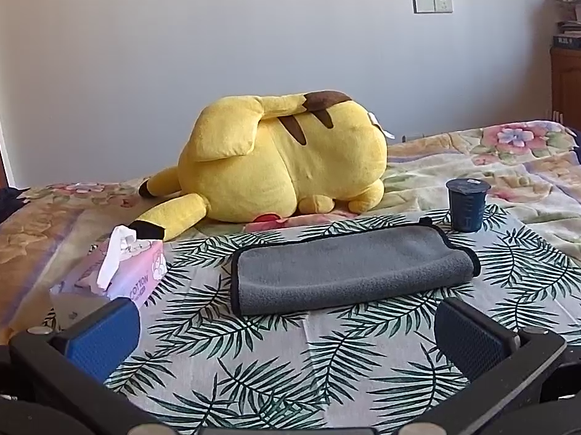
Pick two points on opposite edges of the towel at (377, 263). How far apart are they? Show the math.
Physical size ≈ 28.8 cm
Edges: (230, 287), (471, 249)
Apparent size = √((471 - 230)² + (287 - 249)²) = 244 px
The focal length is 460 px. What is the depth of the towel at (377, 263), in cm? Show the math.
Depth = focal length · physical size / apparent size = 460 · 28.8 / 244 = 54.3 cm
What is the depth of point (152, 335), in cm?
46.8
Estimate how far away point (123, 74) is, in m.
1.705
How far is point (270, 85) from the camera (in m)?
1.760
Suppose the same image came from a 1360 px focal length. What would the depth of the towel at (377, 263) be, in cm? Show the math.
Depth = focal length · physical size / apparent size = 1360 · 28.8 / 244 = 160.5 cm
